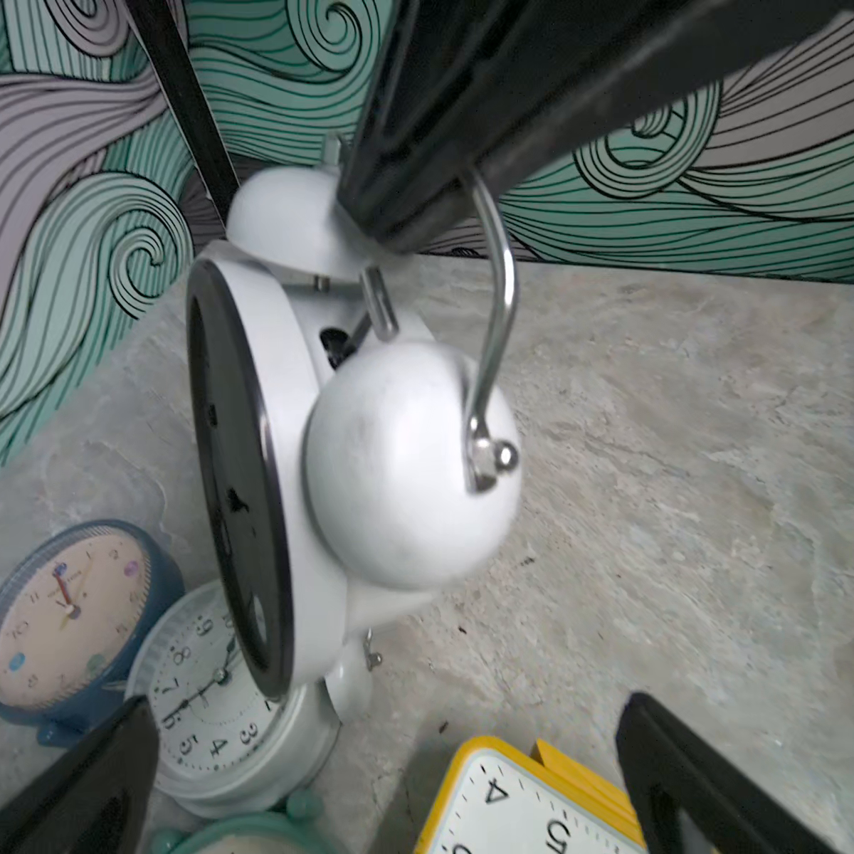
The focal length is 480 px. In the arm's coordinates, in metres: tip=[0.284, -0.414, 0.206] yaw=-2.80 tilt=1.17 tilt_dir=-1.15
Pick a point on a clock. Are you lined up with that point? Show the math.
Clock: pixel (365, 459)
Spot straight below the gripper: (459, 791)
Offset right in the image ≈ 0.002 m
Offset up in the image ≈ 0.034 m
Image right, in the arm's axes = (cos(yaw), sin(yaw)) = (cos(-2.80), sin(-2.80)) = (-0.942, -0.335)
Image up, in the arm's axes = (-sin(yaw), cos(yaw)) = (0.335, -0.942)
Move = offset right × image right + offset up × image up = 0.002 × (-0.942, -0.335) + 0.034 × (0.335, -0.942) = (0.010, -0.033) m
Target = tip + move = (0.284, -0.414) + (0.010, -0.033) = (0.294, -0.447) m
Length of the move = √(0.010² + (-0.033)²) = 0.034 m
Lined up (within 0.02 m)? 0.034 ≥ 0.02, so no
